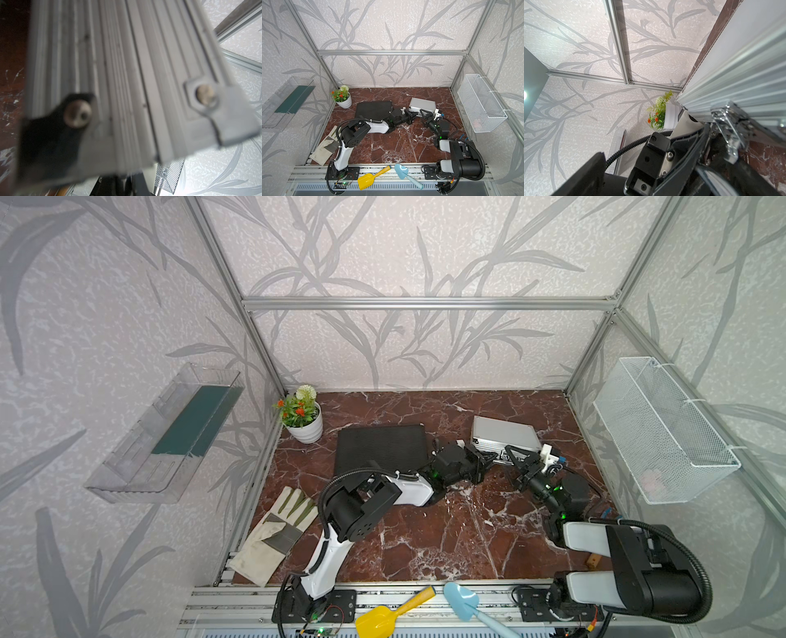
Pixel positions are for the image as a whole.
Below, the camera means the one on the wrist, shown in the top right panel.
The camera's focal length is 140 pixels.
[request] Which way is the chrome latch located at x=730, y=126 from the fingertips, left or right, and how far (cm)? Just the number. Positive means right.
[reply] +4.3
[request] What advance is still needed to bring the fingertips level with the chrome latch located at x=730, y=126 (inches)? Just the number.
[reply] 0.3
